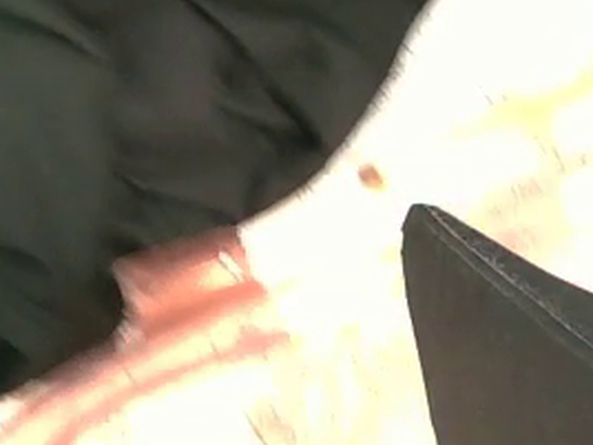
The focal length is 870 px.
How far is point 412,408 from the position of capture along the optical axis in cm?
37.5

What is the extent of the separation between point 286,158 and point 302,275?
0.169 ft

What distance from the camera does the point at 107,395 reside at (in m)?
0.261

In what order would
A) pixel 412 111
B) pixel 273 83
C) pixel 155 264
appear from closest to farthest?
1. pixel 155 264
2. pixel 273 83
3. pixel 412 111

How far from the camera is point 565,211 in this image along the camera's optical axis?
15.08 inches

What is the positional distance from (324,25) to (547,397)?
248 millimetres

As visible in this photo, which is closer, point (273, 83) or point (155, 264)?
point (155, 264)

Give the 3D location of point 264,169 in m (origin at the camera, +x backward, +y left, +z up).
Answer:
(-0.339, 0.013, 0.021)

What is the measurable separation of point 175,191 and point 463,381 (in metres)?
0.214

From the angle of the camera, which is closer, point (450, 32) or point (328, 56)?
point (328, 56)

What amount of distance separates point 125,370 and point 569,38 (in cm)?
24.2

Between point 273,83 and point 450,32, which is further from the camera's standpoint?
point 450,32

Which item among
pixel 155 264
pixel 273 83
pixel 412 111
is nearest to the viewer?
pixel 155 264

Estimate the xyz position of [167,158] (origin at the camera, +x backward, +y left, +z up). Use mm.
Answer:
(-314, 47, 23)

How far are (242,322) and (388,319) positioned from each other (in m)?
0.122

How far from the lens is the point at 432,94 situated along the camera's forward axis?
1.219 ft

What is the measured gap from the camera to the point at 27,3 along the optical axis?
0.798 ft

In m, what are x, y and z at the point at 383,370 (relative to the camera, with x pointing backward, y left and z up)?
(-0.372, -0.034, -0.059)

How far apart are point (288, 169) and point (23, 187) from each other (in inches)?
4.13

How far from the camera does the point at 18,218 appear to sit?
0.926ft

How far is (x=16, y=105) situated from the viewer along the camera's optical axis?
27.5cm

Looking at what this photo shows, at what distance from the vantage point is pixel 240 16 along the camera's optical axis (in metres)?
0.309

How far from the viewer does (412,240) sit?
14.7cm
